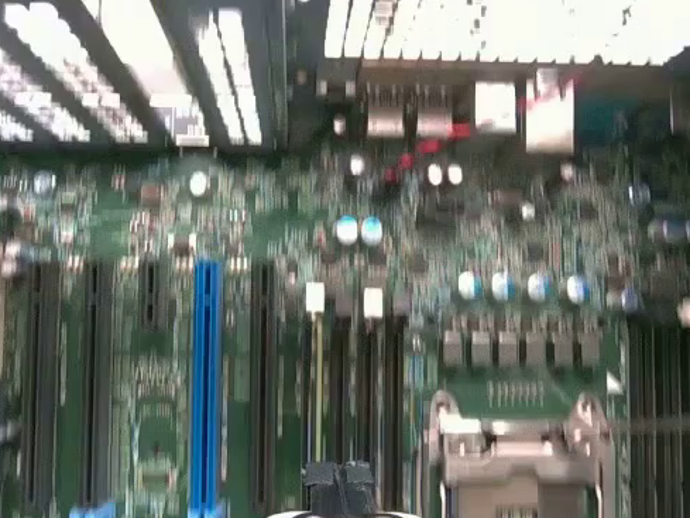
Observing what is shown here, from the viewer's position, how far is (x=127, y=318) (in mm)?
204

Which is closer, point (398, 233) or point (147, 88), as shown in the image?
point (147, 88)

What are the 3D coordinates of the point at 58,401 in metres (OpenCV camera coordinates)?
(-0.107, 0.053, 0.197)

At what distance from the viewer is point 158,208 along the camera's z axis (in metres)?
0.21

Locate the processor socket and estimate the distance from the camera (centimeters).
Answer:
(515, 466), 20.5 centimeters

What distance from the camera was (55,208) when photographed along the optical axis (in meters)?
0.21

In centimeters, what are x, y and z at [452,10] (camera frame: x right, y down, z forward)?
(2.9, -6.8, 15.9)

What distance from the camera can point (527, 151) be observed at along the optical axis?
0.645ft

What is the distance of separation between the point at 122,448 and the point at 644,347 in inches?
7.93

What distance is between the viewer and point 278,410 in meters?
0.20

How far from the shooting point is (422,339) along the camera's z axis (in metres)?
0.21

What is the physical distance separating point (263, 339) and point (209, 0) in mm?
119

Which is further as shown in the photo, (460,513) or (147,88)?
(460,513)

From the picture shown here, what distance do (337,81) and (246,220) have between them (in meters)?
0.06

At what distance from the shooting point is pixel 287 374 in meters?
0.21

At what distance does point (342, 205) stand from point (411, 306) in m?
0.05

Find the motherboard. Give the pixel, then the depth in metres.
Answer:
(143, 417), 0.200 metres

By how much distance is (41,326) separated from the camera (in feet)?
0.63
